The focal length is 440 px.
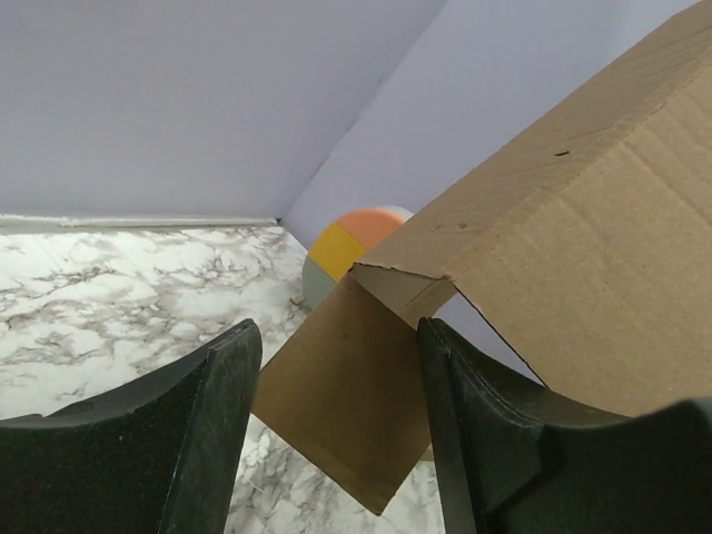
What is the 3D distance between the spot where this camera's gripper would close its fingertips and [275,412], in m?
0.035

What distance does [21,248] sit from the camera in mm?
493

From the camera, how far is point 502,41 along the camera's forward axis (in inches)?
34.87

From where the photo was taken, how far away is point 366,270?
15.0 centimetres

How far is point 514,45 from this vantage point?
879mm

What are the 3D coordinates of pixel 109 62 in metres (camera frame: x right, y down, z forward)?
(-0.281, -0.236, 0.484)

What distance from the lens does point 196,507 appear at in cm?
8.8

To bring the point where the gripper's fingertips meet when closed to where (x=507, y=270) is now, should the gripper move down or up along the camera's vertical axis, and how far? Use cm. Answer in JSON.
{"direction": "up", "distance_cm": 1.9}

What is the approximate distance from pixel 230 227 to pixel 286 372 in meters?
0.781

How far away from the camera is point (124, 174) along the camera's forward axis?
617 mm

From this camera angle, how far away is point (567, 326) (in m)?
0.116

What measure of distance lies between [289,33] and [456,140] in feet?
1.418

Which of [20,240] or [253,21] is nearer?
[20,240]

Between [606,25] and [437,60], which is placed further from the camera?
[437,60]

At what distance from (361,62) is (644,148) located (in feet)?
2.743

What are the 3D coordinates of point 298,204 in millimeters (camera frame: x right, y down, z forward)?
(-154, -172, 1093)

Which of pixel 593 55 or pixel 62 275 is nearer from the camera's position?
pixel 62 275

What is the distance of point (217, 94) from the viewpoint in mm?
638

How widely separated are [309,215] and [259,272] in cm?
30.7

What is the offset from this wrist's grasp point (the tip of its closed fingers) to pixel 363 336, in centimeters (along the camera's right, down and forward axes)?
(0.8, 0.4, 0.3)

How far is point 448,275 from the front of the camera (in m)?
0.110

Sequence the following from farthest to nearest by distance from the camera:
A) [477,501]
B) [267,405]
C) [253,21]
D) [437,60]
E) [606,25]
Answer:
[437,60], [606,25], [253,21], [267,405], [477,501]

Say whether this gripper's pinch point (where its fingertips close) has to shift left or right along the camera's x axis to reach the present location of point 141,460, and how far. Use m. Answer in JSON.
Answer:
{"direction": "left", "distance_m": 0.026}

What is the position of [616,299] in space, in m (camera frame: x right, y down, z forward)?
(0.069, 0.007, 0.117)

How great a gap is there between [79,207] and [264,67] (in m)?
0.338

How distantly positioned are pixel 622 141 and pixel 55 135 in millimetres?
583

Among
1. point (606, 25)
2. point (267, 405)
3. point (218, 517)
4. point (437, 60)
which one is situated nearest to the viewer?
point (218, 517)
